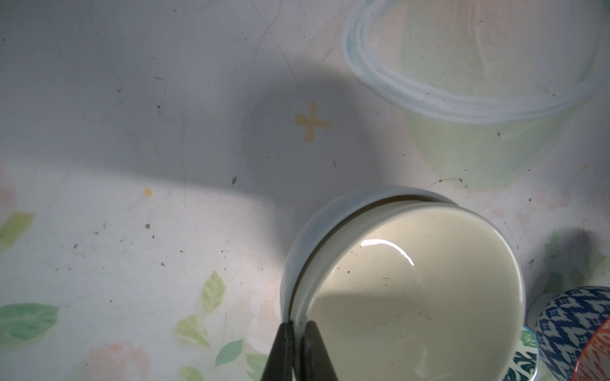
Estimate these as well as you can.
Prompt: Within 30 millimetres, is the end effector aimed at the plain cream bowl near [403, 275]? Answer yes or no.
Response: no

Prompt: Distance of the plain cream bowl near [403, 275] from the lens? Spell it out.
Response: one hundred forty millimetres

